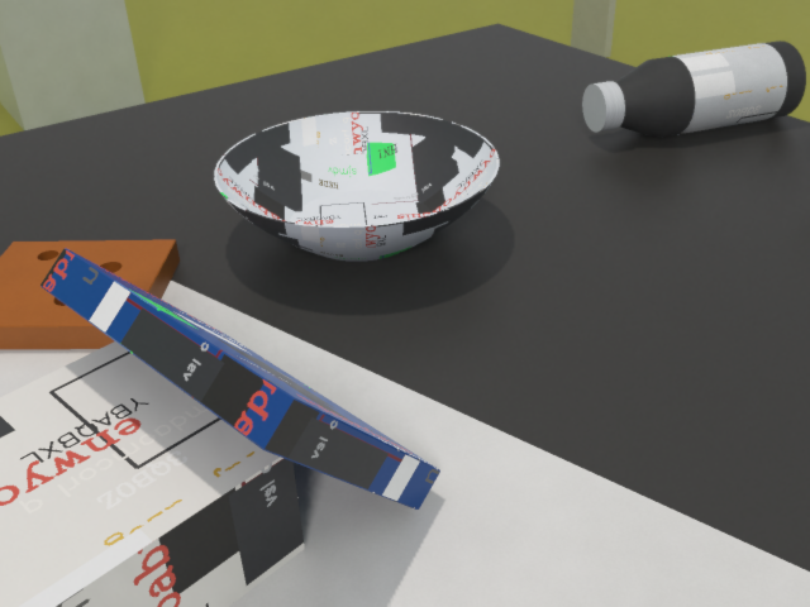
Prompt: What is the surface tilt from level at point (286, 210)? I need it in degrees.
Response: 37

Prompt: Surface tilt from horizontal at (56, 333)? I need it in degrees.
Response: 89

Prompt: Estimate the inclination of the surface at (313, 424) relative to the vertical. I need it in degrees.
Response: 0

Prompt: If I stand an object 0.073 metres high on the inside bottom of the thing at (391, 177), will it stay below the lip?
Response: Nope.

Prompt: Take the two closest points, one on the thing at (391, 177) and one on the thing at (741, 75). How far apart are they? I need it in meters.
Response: 0.106

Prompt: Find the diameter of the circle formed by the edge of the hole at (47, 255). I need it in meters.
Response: 0.010

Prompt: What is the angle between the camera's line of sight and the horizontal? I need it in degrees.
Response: 33

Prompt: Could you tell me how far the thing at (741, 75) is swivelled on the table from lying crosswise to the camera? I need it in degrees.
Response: 19

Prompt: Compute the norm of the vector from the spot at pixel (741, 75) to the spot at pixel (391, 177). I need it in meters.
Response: 0.236

